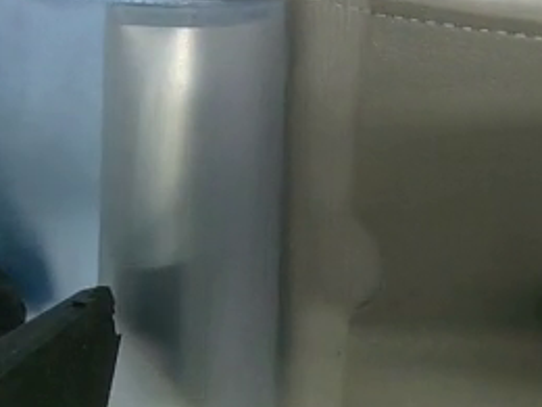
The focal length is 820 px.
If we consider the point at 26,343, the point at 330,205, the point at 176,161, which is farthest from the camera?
the point at 330,205

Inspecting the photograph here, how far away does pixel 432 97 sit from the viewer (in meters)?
0.153

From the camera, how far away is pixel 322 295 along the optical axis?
0.572ft

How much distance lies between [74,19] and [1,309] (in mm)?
57

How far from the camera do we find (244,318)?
0.539 feet

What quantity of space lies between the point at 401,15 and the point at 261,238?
0.164 ft

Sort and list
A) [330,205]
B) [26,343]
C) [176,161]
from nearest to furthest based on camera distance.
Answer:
1. [26,343]
2. [176,161]
3. [330,205]

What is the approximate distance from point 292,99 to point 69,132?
42 mm

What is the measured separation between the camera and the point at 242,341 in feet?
0.545

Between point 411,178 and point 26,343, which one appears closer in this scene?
point 26,343

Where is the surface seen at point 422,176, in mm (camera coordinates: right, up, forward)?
(30, 5, 159)

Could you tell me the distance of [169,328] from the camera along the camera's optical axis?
15.8 cm

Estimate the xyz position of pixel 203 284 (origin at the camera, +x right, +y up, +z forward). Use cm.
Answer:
(-1.2, -1.5, 15.5)

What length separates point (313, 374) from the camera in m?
0.182

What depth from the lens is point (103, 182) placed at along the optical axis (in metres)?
0.155

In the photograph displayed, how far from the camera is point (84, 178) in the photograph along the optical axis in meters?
0.160

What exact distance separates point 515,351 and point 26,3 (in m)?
0.118

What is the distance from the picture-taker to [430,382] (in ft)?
0.578

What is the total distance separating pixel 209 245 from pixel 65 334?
0.107ft

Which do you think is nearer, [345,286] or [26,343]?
[26,343]

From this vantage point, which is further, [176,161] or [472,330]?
[472,330]

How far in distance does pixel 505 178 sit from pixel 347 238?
35 mm

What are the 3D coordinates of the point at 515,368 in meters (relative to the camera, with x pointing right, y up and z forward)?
(0.052, -0.035, 0.170)
